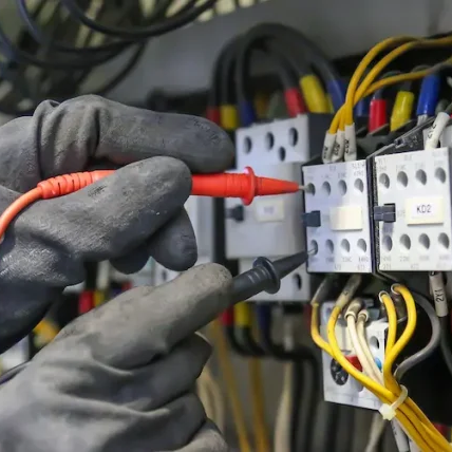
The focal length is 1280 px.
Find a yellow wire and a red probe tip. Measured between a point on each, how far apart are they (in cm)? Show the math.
Yellow wire: pixel (379, 67), depth ≈ 54.0 cm
Red probe tip: pixel (241, 186), depth ≈ 49.9 cm
Gap in the image plane ≈ 7.5 cm
Depth gap = 54.0 - 49.9 = 4.1 cm
Distance = √(gap in the image plane² + depth gap²) = √(7.5² + 4.1²) = 8.5 cm
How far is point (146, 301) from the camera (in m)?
0.455
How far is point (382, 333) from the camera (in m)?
0.509
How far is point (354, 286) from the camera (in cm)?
53.4
